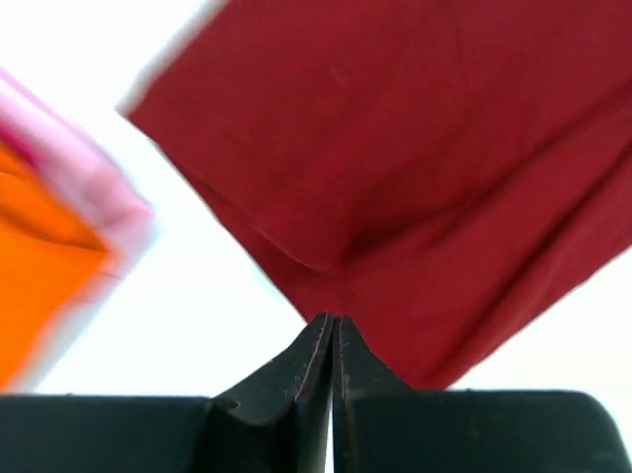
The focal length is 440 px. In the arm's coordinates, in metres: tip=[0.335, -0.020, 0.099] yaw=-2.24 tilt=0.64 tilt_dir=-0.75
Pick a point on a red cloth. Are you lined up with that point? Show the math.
Red cloth: pixel (428, 166)
Going straight down, the gripper lands at: (331, 273)
Gap right in the image ≈ 0.047 m
Gap up in the image ≈ 0.053 m
Image right, in the arm's axes = (cos(yaw), sin(yaw)) = (cos(-2.24), sin(-2.24)) = (-0.620, -0.784)
Image up, in the arm's axes = (-sin(yaw), cos(yaw)) = (0.784, -0.620)
Move = gap right · image right + gap up · image up = 0.047 · (-0.620, -0.784) + 0.053 · (0.784, -0.620) = (0.012, -0.070) m
Goal = tip + move = (0.335, -0.020) + (0.012, -0.070) = (0.347, -0.090) m
Distance to move = √(0.012² + (-0.070)²) = 0.071 m
Lined up (within 0.02 m)? 0.071 ≥ 0.02, so no
